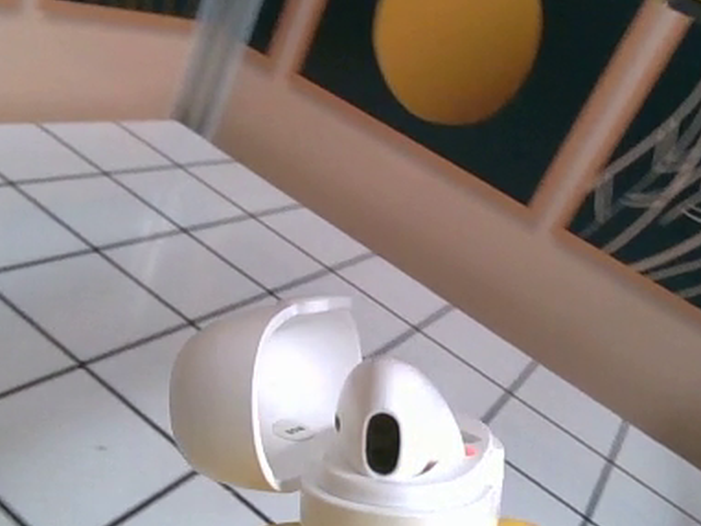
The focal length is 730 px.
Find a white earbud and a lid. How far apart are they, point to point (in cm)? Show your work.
White earbud: pixel (398, 433), depth ~ 7.5 cm
Lid: pixel (256, 346), depth ~ 7.7 cm
Difference across the image ~ 1.7 cm
Depth difference = 7.7 - 7.5 = 0.2 cm
Straight-line distance = sqrt(difference across the image**2 + depth difference**2) = sqrt(1.7**2 + 0.2**2) = 1.7 cm
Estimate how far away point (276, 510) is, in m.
0.40
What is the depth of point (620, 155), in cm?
70.0
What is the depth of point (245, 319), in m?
0.08
